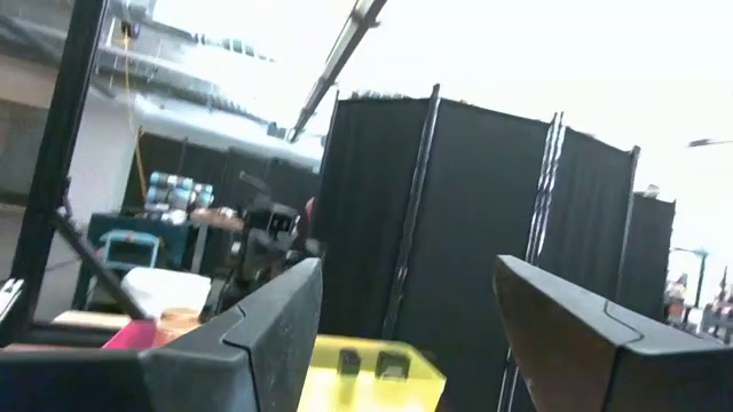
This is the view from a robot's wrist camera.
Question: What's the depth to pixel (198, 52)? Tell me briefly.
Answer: Close to 3.01 m.

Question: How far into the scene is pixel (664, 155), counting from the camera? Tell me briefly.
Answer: That's 3.56 m.

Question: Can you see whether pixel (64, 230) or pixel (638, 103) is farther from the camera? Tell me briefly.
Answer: It would be pixel (638, 103).

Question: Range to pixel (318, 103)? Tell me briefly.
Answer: Roughly 3.38 m from the viewpoint.

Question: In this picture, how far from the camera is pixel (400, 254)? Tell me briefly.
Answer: I'd say 1.53 m.

